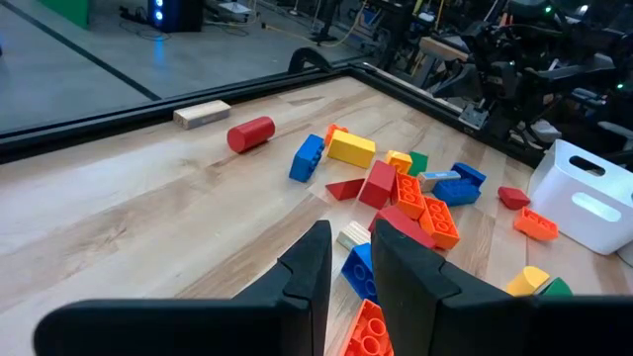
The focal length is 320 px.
(1) Looking down the gripper's axis, how far ahead of the tips is the wooden block seen at (196, 115), in centimetres? Number only.
Solution: 30.8
(2) Along the tool's pointing axis, how far past the tip is the red block seen at (377, 191), in centimetres? Number only.
Solution: 24.9
(3) Should the hand be moved left or right to match up with the orange brick seen at (436, 219)?
Solution: right
(4) Left or right: which way must the jaws travel to line up with the blue brick seen at (307, 159)?
Solution: left
(5) How far forward of the tool tip is the blue brick seen at (307, 159), along the tool axis, in centimetres? Number only.
Solution: 25.4
(6) Tool tip moves 17 centimeters along its heading. Still short of the orange brick seen at (436, 219) afterwards? (Y/N)
Solution: Y
(7) Horizontal alignment with the wooden block seen at (196, 115) requires moving which way, left or right?
Solution: left
